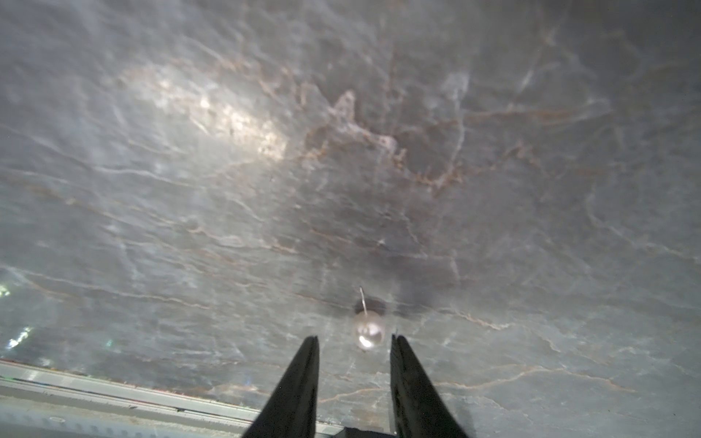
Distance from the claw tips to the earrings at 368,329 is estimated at 1.2 cm.
